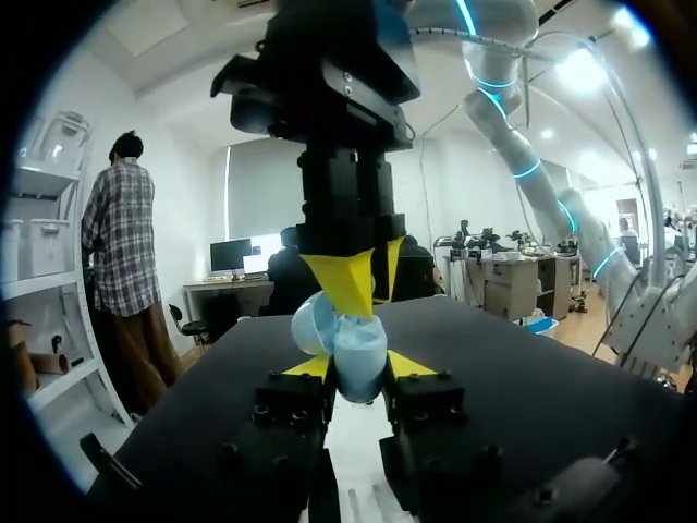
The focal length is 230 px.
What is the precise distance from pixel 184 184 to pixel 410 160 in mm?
2787

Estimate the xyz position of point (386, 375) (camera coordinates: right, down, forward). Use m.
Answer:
(0.013, 0.053, 0.102)

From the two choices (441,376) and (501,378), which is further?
(501,378)

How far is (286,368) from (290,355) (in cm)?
5.3

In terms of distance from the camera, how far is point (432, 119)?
236.0cm

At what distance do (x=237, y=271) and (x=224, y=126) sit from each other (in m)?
1.71

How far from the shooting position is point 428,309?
1.994 feet

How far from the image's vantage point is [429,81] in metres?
1.62

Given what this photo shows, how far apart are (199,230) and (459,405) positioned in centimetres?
294.7

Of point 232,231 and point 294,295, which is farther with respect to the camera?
point 232,231

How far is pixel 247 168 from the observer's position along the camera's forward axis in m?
2.48

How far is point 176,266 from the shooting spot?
1793mm

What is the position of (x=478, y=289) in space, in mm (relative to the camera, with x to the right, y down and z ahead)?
(1124, 213, 1941)

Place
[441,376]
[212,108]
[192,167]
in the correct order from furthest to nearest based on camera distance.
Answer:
1. [192,167]
2. [212,108]
3. [441,376]

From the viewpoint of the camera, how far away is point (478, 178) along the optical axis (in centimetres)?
273.9

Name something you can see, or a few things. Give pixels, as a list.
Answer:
- lid (312, 321)

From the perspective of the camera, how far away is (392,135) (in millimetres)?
106

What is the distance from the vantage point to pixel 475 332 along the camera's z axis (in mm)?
406
